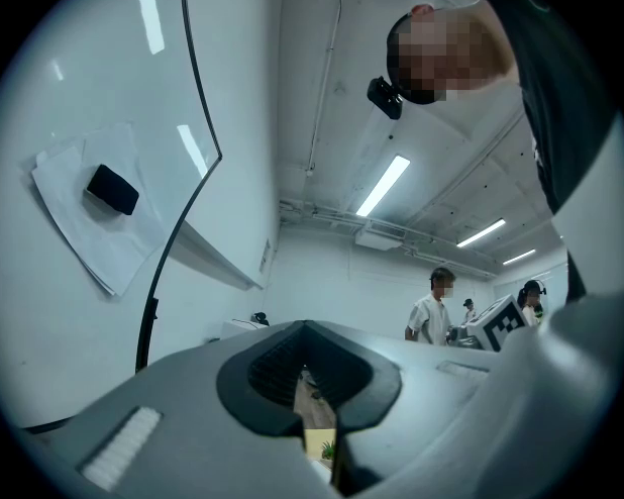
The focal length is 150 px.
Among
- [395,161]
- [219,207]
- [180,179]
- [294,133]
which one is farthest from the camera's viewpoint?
[294,133]

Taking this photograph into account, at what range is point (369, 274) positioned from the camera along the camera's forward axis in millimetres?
3483

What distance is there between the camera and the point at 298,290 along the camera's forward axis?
3116mm

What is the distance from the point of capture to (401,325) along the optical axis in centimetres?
316.8

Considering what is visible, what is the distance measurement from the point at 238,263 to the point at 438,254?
483.0cm

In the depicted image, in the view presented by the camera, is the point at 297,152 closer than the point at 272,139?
No

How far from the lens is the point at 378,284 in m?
3.433

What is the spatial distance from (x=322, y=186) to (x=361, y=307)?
104.84 inches

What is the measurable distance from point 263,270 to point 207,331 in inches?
57.41

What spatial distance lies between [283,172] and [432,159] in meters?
2.429

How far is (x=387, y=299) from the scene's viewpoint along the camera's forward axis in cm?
333.4

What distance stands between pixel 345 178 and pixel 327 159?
1.575 ft

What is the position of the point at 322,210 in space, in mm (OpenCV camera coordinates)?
(216, -791, 3031)

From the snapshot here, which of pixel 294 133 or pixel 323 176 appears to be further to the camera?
pixel 323 176

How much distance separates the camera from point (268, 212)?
218.7cm

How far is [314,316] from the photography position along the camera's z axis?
297.5cm

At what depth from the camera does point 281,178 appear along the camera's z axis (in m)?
2.363

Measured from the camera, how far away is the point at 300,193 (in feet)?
8.693

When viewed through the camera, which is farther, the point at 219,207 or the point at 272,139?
the point at 272,139

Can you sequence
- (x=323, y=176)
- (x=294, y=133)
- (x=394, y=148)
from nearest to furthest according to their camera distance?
(x=294, y=133)
(x=394, y=148)
(x=323, y=176)

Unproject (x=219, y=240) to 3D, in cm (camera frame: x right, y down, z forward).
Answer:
(-63.6, -6.0, 95.2)

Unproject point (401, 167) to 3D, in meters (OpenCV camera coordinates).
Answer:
(1.066, -0.980, 1.543)

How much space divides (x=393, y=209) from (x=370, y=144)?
162.2 cm
